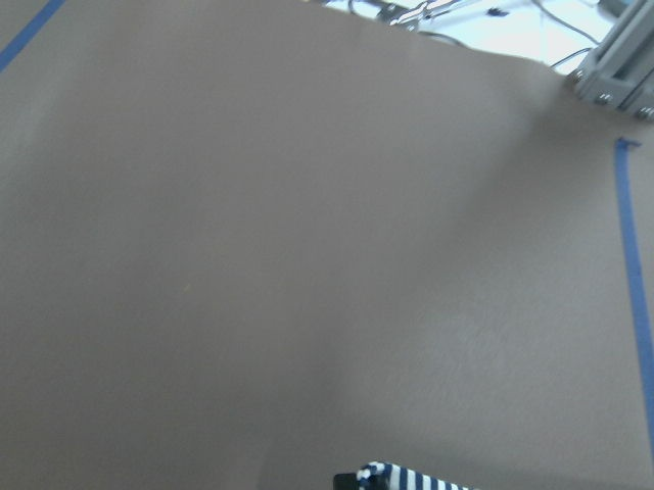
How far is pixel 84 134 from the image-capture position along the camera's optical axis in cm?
26.7

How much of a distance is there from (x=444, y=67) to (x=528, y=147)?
0.285 ft

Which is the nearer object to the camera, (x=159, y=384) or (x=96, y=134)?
(x=159, y=384)

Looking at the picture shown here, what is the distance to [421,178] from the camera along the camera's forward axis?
0.292 metres

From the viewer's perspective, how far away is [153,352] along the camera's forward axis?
0.700ft

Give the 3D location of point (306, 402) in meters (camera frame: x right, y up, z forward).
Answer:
(-0.010, -0.069, 0.213)

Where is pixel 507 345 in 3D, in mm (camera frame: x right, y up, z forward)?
(92, -50, 244)

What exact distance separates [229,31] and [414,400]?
271mm

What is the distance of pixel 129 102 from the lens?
0.933 ft

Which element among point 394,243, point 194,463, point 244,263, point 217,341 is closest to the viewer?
point 194,463

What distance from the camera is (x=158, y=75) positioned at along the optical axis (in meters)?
0.299

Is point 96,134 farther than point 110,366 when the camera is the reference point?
Yes

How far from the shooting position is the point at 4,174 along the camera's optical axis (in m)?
0.246

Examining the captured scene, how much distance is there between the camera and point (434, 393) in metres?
0.224

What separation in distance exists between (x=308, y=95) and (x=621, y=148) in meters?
0.225

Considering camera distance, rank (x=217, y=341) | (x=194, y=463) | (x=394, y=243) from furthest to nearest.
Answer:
(x=394, y=243)
(x=217, y=341)
(x=194, y=463)

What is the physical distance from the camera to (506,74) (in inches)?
14.10

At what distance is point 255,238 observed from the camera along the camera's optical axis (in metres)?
0.252

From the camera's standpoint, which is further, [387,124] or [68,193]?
[387,124]

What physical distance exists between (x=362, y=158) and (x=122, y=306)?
16.0 cm

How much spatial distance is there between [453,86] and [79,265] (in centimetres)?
26.9

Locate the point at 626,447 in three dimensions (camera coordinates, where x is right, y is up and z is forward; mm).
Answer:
(144, -96, 226)

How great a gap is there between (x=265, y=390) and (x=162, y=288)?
0.229 ft
